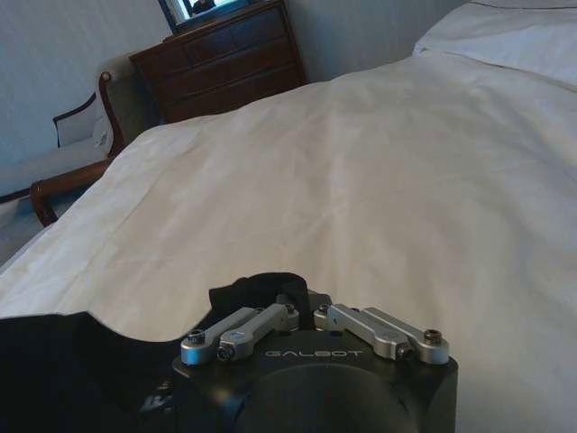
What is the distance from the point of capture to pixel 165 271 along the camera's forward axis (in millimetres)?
476

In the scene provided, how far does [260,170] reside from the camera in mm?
646

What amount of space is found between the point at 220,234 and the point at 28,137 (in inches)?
150.69

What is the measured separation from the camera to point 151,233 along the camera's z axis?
22.72 inches

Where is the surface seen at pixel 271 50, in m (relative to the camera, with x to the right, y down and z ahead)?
(-0.089, -1.157, 2.431)

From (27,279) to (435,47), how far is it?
3.664 feet

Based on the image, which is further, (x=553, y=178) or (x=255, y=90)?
(x=255, y=90)

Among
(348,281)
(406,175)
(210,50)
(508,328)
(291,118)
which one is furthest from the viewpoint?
(210,50)

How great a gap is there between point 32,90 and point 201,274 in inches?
144.45

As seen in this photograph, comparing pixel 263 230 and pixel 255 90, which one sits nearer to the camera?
pixel 263 230

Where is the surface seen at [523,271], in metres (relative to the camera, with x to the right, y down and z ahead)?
(0.202, 0.046, 0.296)

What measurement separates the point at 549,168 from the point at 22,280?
808 mm

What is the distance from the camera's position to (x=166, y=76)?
2.560 m

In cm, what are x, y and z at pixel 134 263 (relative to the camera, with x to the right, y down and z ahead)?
(-21.9, 6.7, 51.4)

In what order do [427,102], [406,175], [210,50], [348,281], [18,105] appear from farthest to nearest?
[18,105] → [210,50] → [427,102] → [406,175] → [348,281]

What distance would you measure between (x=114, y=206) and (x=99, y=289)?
0.302 meters

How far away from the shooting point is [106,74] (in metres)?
2.328

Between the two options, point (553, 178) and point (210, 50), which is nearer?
point (553, 178)

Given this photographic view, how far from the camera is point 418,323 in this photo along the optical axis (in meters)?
0.289

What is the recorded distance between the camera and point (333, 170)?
1.826 feet

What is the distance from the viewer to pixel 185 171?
77.4 cm

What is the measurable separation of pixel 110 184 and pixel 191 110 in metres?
1.942

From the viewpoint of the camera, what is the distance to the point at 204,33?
239.6 cm
